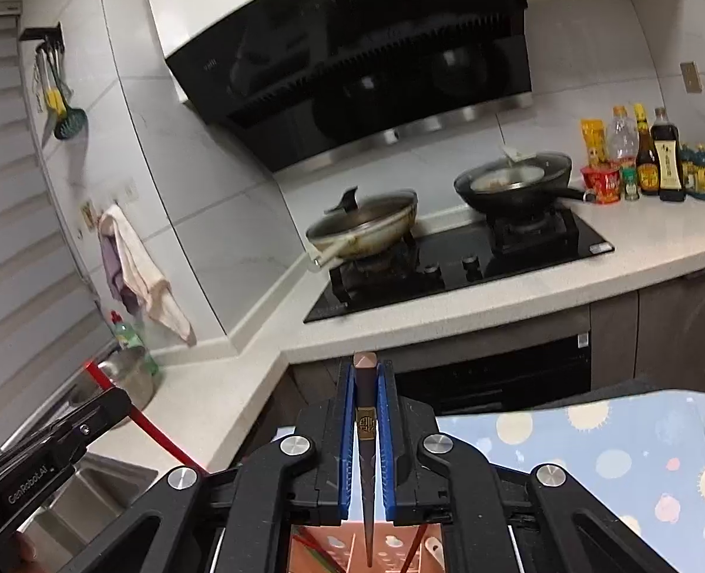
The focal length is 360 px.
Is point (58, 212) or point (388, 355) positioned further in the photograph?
point (58, 212)

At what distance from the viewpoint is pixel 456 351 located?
2.381 ft

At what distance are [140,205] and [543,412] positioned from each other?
0.920 meters

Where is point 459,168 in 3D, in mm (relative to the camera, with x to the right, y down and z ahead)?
(346, -384, 1106)

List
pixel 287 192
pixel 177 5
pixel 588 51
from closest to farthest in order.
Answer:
1. pixel 177 5
2. pixel 588 51
3. pixel 287 192

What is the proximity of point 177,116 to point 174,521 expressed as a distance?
101.2cm

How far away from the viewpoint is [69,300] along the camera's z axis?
2.824 ft

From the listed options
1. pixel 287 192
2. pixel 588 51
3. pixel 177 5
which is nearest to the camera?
pixel 177 5

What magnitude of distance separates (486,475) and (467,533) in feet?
0.052

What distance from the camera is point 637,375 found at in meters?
0.650

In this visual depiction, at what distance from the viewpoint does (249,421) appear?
65.4cm

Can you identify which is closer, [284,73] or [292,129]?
[284,73]

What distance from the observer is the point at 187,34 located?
2.346ft

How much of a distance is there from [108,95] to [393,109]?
79.3 cm

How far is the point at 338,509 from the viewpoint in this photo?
2.52 inches

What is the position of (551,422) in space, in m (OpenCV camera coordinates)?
(0.272, 0.187, 0.422)

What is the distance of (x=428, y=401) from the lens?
807 mm

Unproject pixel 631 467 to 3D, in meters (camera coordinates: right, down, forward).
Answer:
(0.338, 0.223, 0.305)

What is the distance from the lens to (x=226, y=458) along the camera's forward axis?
566 millimetres

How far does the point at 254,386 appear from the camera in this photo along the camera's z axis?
2.332 feet

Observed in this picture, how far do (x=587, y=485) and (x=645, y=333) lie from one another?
18.86 inches

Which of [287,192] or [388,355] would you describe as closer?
[388,355]

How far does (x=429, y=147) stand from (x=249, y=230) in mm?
623
